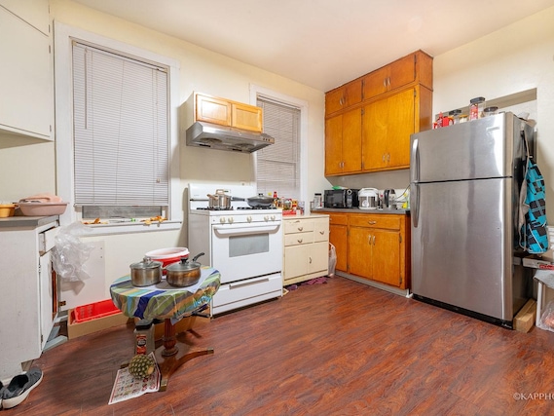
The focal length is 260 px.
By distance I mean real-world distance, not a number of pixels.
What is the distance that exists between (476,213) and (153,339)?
2752 millimetres

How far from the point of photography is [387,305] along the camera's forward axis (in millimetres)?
2532

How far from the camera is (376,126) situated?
330 cm

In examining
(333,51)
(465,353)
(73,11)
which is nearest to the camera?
(465,353)

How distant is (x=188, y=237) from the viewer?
2.84 m

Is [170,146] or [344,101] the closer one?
[170,146]

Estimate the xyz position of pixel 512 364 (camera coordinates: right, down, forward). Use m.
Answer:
(1.47, 0.97, 1.59)

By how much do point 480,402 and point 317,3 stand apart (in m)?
2.96

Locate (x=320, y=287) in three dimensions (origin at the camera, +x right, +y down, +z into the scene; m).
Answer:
(0.52, 0.94, 3.05)

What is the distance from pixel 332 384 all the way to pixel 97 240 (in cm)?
222

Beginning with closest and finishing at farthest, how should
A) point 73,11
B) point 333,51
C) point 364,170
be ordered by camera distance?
point 73,11 < point 333,51 < point 364,170

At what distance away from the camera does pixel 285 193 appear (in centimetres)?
373

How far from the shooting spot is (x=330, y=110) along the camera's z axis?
3.94m

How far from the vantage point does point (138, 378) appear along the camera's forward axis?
148 cm

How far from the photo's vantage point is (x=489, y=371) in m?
1.53

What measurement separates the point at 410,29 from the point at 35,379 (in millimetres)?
3939

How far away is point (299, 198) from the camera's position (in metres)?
3.84

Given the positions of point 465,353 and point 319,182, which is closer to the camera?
point 465,353

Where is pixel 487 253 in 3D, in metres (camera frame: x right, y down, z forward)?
(1.74, 0.38, 2.12)

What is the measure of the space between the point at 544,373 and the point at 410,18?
9.43 ft

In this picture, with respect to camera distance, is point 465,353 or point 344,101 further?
point 344,101

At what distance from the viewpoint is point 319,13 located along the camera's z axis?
2.32 metres

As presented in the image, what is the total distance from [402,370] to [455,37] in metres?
3.19
